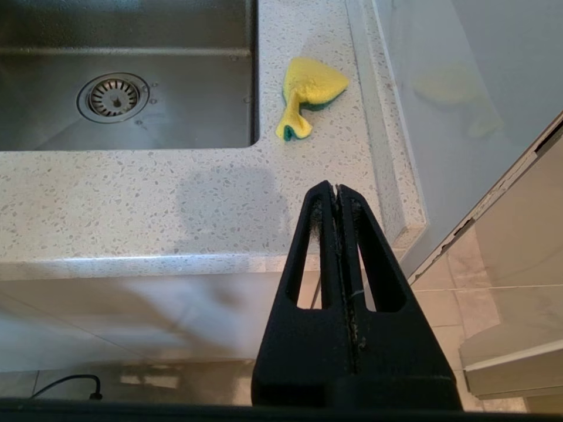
sensor-to-spot at (x=317, y=139) distance (centimeters): 34.6
3D distance between the spot at (x=463, y=87) and the spot at (x=454, y=58) (centimeters): 2.2
the spot at (x=463, y=87) range from camera (centimeters): 21.0
the spot at (x=556, y=53) depth estimate (centimeters): 13.9
